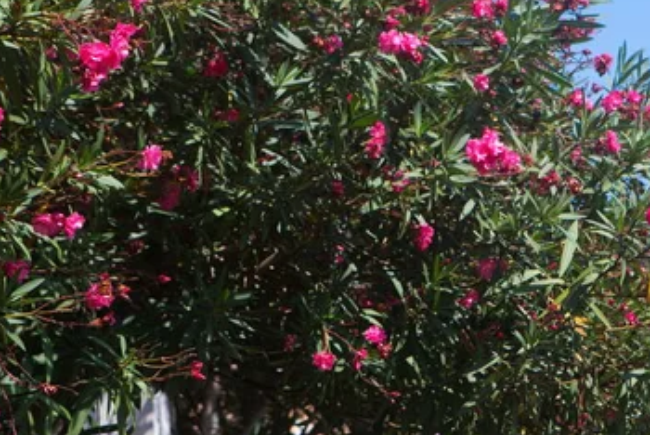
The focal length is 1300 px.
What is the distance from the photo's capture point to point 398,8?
5366 mm

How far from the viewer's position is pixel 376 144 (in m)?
5.06

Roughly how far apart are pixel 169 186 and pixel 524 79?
162 cm

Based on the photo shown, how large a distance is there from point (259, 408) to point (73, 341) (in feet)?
8.59

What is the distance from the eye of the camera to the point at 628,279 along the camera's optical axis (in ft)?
18.4

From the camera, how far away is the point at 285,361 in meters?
5.82

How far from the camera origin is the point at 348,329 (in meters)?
5.65

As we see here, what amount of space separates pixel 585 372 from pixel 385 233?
1059 millimetres

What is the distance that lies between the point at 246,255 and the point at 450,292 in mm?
919

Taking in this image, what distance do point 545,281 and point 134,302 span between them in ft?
5.79

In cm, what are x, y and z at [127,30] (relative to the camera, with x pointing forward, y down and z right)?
(442, -63, -66)

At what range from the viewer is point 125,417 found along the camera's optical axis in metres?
4.99

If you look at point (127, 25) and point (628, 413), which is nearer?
point (127, 25)

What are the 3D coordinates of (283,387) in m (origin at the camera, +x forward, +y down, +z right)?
(6.29, 0.82, -0.20)

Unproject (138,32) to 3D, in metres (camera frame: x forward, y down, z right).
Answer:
(4.90, -0.69, -0.69)

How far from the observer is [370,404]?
6.29m

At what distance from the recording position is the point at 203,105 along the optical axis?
523cm

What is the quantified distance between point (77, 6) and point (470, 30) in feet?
6.01

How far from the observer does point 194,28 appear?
17.1 ft

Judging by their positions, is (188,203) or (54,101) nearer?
(54,101)
